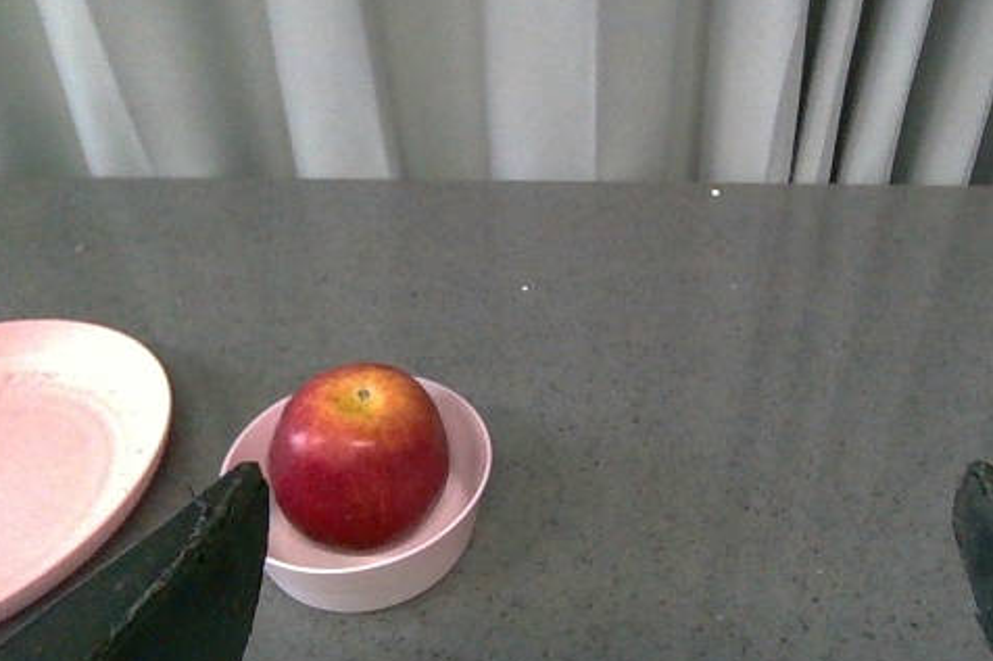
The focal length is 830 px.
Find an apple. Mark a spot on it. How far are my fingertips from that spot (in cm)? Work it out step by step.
Where the fingertips would meet: at (608, 486), depth: about 10.0 cm
Apple: at (359, 447), depth: about 34.0 cm
Ahead = object depth - fingertip depth = 34.0 - 10.0 = 24.0 cm
Right of the fingertips: about -8.3 cm
Down from the fingertips: about 3.8 cm
Total distance = sqrt(ahead^2 + right^2 + down^2) = sqrt(24.0^2 + (-8.3)^2 + 3.8^2) = 25.7 cm
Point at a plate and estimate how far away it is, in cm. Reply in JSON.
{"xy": [21, 430], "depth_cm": 45.5}
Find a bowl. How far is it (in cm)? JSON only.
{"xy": [330, 580], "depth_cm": 34.1}
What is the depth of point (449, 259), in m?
0.614
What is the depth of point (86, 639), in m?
0.069
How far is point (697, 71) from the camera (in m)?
0.680
